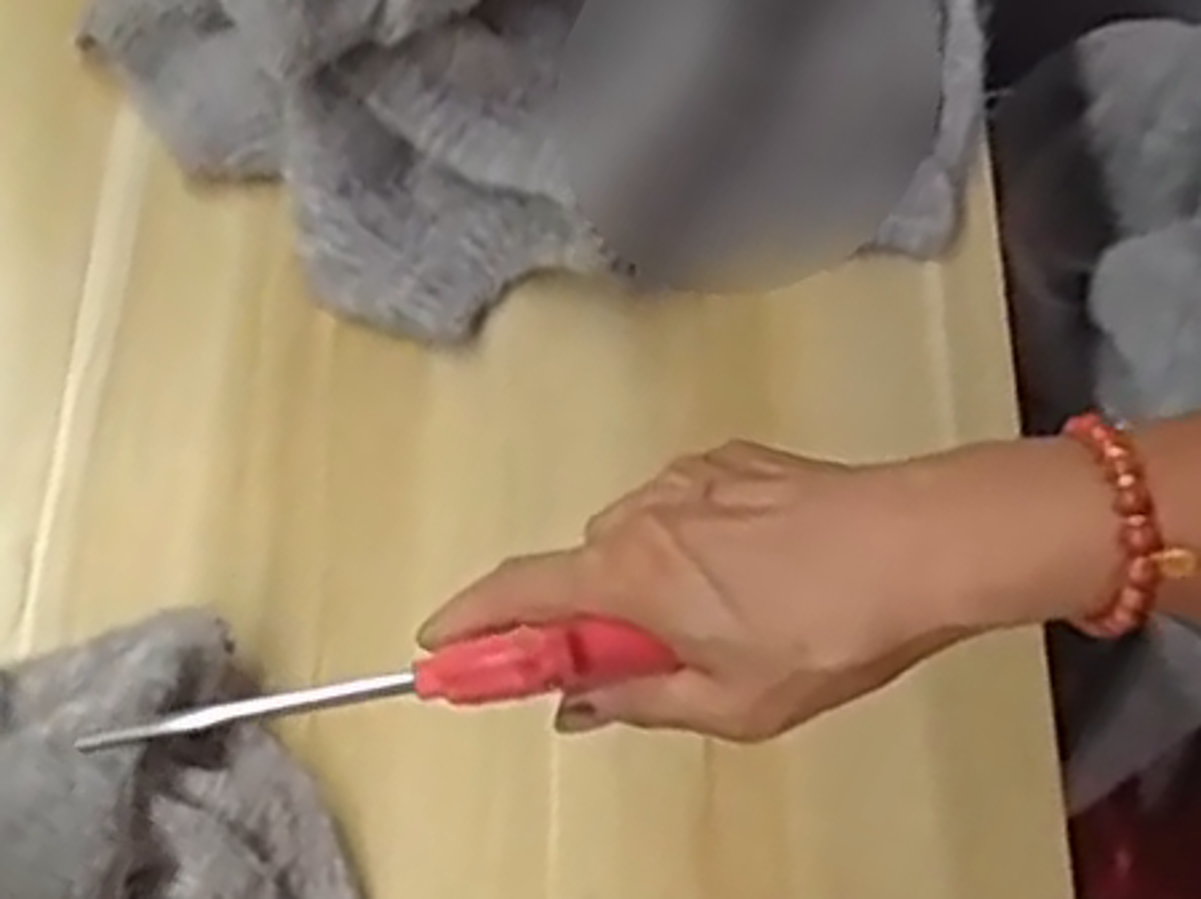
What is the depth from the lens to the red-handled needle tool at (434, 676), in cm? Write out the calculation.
Opposite edges: (76, 741), (667, 646)
Actual size across the line of sight ≈ 16.5 cm
Size in pixels = √((667 − 76)² + (741 − 646)²) = 599 px
Focal length ≈ 1640 px
Depth = focal length × actual size ÷ size in pixels = 1640 × 16.5 ÷ 599 = 45.2 cm
